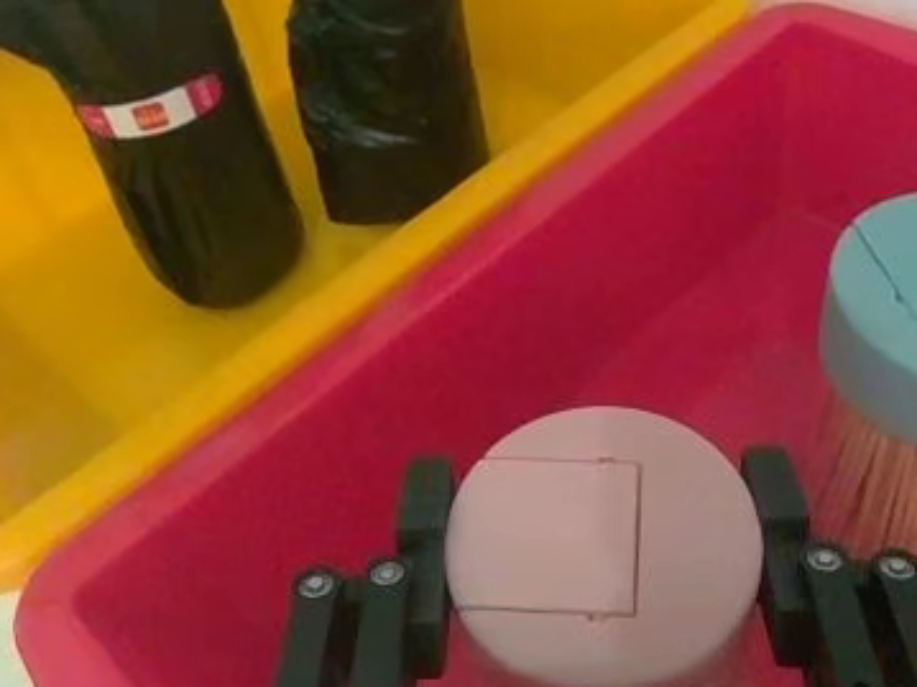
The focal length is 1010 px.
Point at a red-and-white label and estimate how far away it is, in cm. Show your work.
Position in the image: (169, 111)
Edge pixels: (88, 127), (220, 96)
Span in the image = √((220 - 88)² + (127 - 96)²) = 136 px
True span ≈ 3.3 cm
Depth = focal length · true span / span in the image = 1010 · 3.3 / 136 = 24.5 cm
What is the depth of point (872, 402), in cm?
18.0
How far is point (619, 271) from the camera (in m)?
0.258
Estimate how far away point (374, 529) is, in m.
0.225
